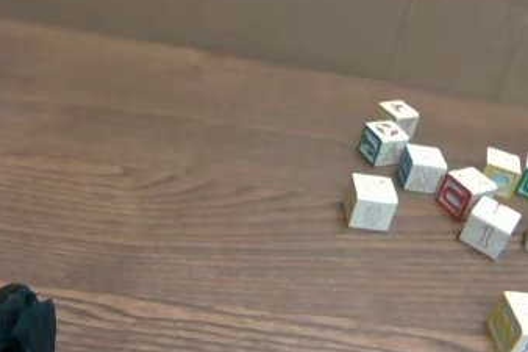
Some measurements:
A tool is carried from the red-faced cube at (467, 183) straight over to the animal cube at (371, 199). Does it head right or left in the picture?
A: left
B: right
A
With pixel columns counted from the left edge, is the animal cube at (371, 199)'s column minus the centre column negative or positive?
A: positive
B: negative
A
